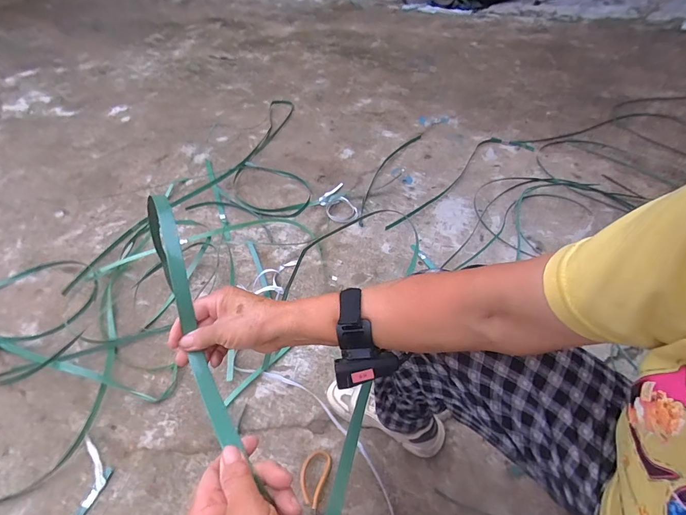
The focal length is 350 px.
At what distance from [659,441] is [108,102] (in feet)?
7.012

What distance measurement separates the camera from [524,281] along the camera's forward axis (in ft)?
1.033

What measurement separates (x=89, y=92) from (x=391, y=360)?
210.6cm

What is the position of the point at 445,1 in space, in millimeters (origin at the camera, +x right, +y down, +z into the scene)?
(609, -1525, 2051)

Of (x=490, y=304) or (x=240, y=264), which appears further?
(x=240, y=264)

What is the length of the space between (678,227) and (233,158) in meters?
1.355

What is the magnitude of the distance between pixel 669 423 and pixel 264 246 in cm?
98.9

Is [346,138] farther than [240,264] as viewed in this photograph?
Yes

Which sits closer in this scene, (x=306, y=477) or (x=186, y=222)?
(x=306, y=477)

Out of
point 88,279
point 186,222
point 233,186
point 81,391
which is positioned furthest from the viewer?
point 233,186

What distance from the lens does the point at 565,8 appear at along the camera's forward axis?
1765mm

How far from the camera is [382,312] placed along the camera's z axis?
1.178 ft

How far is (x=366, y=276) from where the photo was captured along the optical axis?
3.346ft

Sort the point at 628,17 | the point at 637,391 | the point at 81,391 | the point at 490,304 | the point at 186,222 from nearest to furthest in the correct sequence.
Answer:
the point at 637,391
the point at 490,304
the point at 81,391
the point at 186,222
the point at 628,17

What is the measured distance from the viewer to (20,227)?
1.177m

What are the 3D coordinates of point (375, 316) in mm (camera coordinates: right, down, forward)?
(33, 58, 361)

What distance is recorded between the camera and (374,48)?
6.196 feet

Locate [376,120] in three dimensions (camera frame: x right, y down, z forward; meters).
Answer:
(0.144, -0.587, 1.488)

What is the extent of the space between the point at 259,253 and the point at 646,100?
1.556m

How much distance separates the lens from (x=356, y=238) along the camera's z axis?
1104mm

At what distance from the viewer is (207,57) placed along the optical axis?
196.3cm

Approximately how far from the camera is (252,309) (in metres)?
0.367

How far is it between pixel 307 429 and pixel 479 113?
4.321ft
